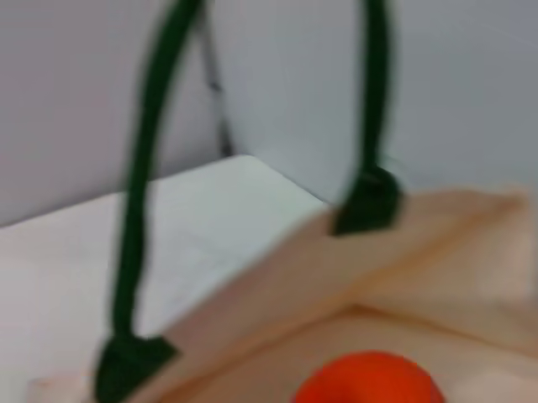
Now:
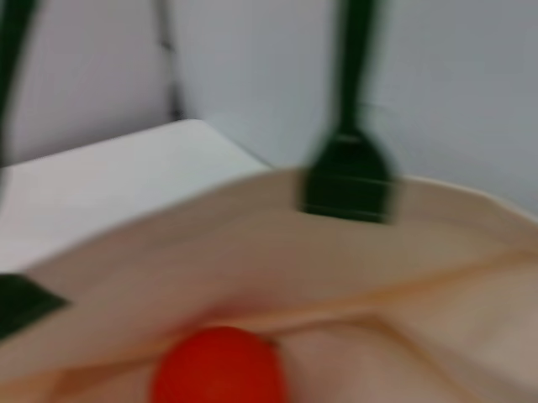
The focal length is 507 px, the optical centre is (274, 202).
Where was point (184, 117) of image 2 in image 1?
[235, 152]
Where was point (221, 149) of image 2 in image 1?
[272, 182]
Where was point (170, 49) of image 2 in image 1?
[218, 90]
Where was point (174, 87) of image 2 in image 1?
[224, 125]
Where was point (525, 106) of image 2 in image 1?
out of view
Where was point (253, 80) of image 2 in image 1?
[302, 116]
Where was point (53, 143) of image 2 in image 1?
[115, 182]
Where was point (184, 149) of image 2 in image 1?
[237, 183]
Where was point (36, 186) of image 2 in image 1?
[104, 224]
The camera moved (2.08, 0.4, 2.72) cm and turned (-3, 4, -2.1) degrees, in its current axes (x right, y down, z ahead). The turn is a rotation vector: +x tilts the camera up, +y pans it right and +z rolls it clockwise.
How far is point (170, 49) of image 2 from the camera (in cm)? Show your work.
In image 1: (218, 90)
Lens distortion: small
Corrected for the turn = (218, 90) rotated by (3, -4, 2.1) degrees = (186, 58)
Parallax in x = 186 - 170 = 16 px
Pixels from centre = 186 - 274 = -88 px
Depth = (focal length * move right - pixels from centre * move ahead) / parallax = (507 * 2.08 - (-88) * 2.72) / 16 = (1054.56 - (-239.36)) / 16 = 1293.92 / 16 = 80.9 cm
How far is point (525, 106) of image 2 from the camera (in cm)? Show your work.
In image 1: out of view, so can't triangulate
Depth: about 32.0 cm
